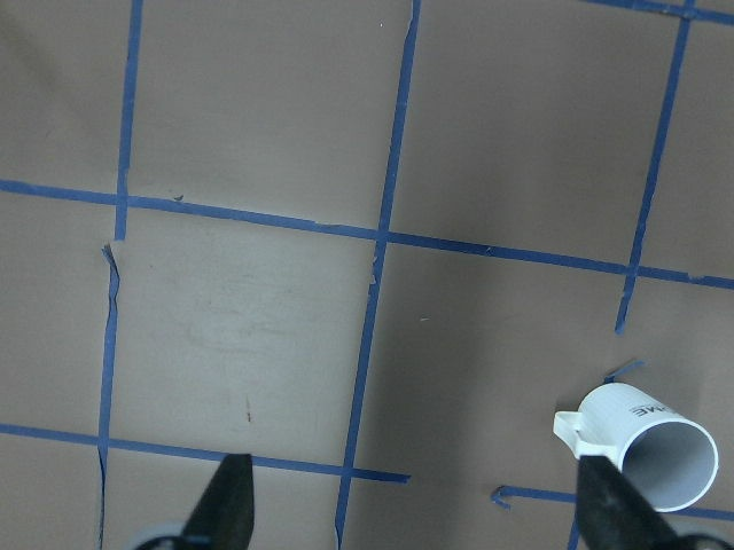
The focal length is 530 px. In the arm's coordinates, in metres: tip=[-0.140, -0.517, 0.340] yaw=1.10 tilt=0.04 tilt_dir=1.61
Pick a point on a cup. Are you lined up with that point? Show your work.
Cup: pixel (666, 453)
Where the gripper would land: (374, 303)
Offset right in the picture: about 0.260 m
Offset up in the picture: about -0.138 m
Picture right, in the arm's axes = (cos(yaw), sin(yaw)) = (cos(1.10), sin(1.10)) = (0.454, 0.891)
Picture up, in the arm's axes = (-sin(yaw), cos(yaw)) = (-0.891, 0.454)
Move = offset right * picture right + offset up * picture up = 0.260 * (0.454, 0.891) + (-0.138) * (-0.891, 0.454) = (0.241, 0.169) m
Goal = tip + move = (-0.140, -0.517) + (0.241, 0.169) = (0.101, -0.348) m
Distance to move = sqrt(0.241^2 + 0.169^2) = 0.294 m
Lined up (within 0.02 m)? 0.294 >= 0.02, so no
